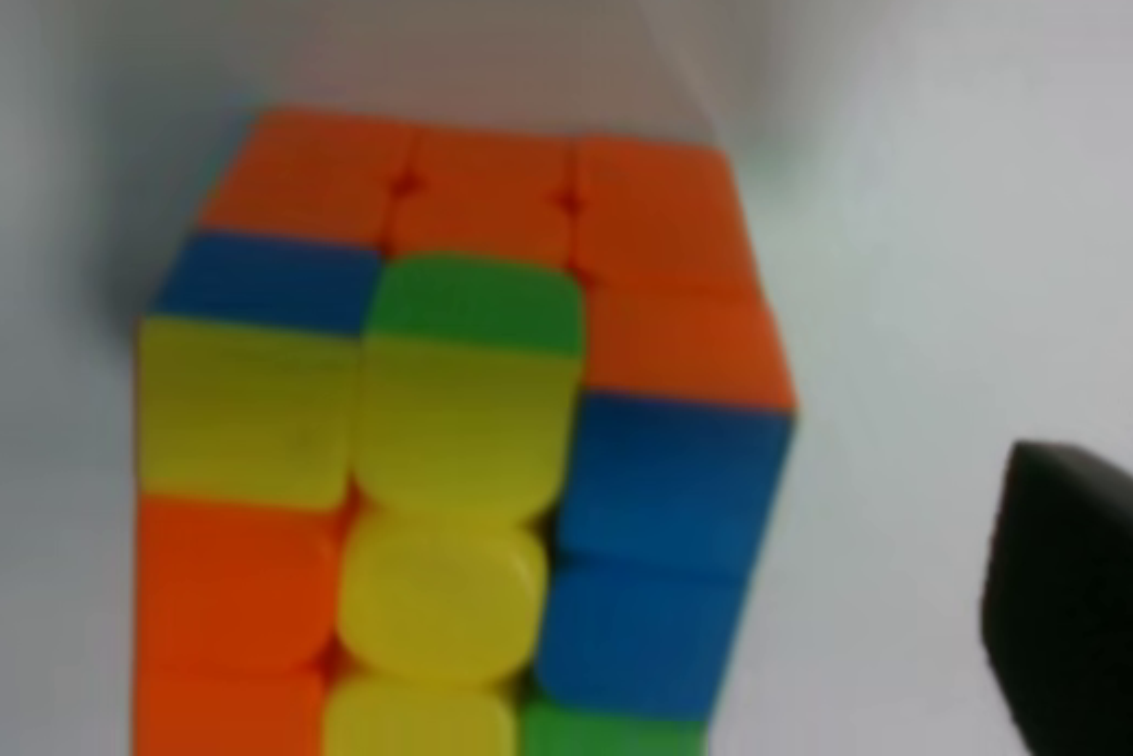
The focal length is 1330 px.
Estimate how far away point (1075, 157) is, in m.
0.171
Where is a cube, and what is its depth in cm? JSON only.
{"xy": [443, 598], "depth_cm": 13.5}
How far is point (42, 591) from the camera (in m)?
0.207
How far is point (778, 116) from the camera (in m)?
0.170
